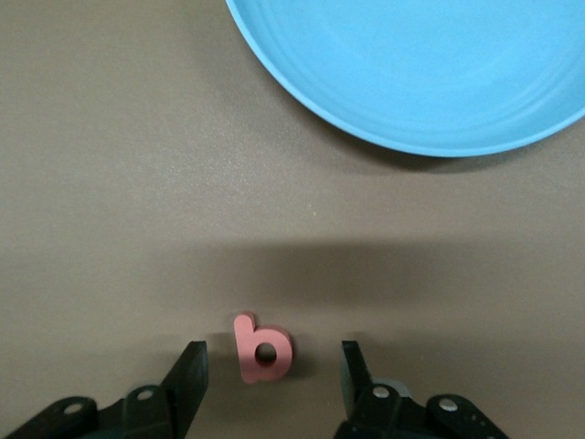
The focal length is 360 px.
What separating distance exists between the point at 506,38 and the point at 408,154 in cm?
7.1

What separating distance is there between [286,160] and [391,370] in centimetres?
11.5

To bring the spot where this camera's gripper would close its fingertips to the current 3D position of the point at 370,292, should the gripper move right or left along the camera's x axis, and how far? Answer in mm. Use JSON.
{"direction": "right", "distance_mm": 47}

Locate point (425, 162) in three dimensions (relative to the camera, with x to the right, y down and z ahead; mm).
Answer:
(63, -30, 172)

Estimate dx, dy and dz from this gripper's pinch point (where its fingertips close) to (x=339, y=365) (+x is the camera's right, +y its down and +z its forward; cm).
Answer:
(3.2, 0.7, 0.9)

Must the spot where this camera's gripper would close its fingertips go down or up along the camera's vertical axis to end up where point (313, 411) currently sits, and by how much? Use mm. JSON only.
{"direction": "down", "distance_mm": 30}

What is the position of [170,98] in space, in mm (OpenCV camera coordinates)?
(-60, -60, 169)

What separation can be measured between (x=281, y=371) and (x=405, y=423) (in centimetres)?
7.4

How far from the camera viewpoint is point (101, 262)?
0.170 metres

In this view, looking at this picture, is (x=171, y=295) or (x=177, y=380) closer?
(x=177, y=380)

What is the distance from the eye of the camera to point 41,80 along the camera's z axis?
168 millimetres

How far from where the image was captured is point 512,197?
173mm

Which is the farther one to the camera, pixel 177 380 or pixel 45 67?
pixel 45 67

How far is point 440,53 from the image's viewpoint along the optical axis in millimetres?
167

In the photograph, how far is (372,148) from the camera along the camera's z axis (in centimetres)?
17.1

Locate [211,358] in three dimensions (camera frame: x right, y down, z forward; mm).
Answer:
(-41, 66, 172)

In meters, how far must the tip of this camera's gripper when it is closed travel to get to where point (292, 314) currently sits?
0.022

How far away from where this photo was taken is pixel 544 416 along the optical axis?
17.6 cm

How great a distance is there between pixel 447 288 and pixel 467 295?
0.011 metres

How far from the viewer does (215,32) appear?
0.169m

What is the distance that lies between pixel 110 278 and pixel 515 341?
0.202 meters

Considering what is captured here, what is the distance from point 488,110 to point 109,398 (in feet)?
0.744

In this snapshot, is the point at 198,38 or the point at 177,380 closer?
the point at 177,380

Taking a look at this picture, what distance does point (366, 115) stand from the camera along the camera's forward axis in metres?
0.159

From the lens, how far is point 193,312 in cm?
17.1
